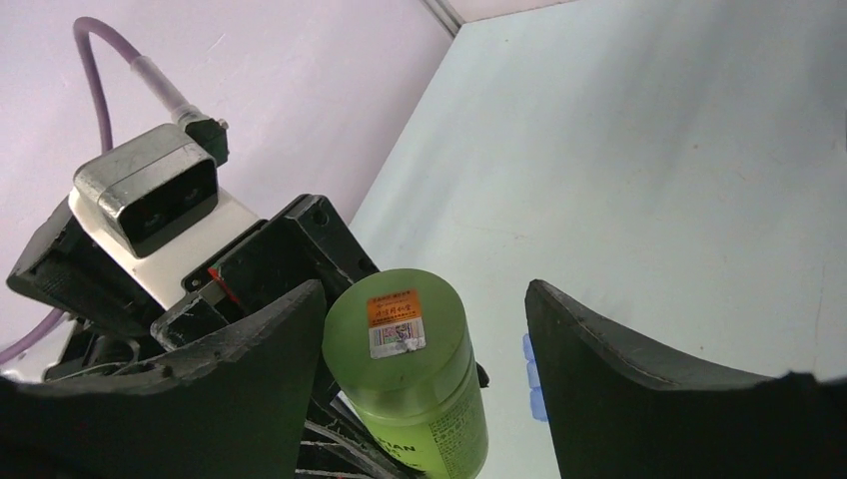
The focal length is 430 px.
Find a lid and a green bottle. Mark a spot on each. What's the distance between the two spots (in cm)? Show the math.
Lid: at (398, 384), depth ≈ 12.7 cm
Green bottle: at (398, 351), depth ≈ 13.3 cm
Offset across the image ≈ 0.8 cm
Depth offset = 13.3 − 12.7 = 0.6 cm
Straight-line distance = √(offset across the image² + depth offset²) = √(0.8² + 0.6²) = 1.0 cm
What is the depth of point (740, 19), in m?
0.469
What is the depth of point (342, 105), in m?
0.790
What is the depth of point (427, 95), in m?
0.828
